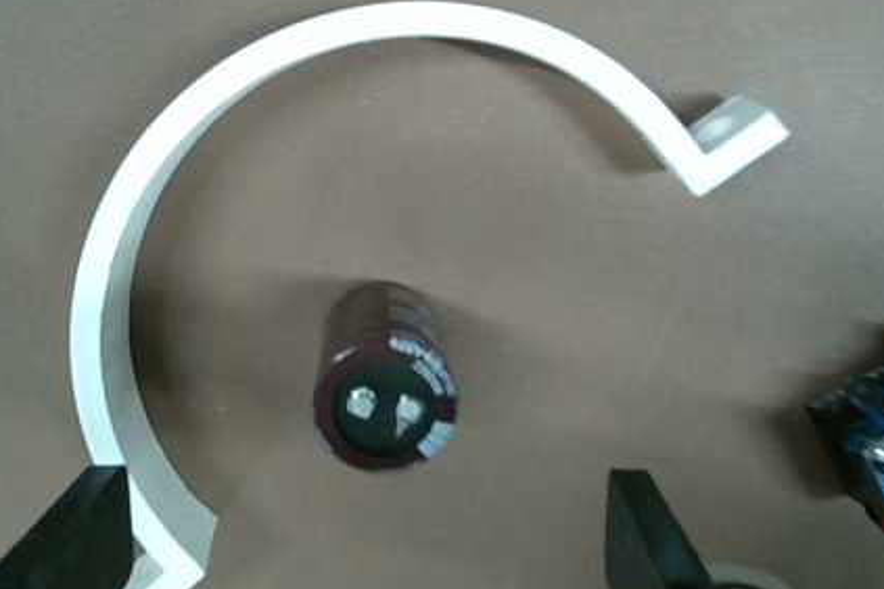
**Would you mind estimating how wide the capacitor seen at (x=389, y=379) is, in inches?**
1.1 inches

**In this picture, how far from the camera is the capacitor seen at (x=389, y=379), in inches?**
6.3 inches

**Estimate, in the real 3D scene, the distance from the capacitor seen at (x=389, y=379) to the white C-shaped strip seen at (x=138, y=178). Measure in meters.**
0.069 meters

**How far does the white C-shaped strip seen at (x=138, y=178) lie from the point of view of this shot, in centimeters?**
17.3 centimeters

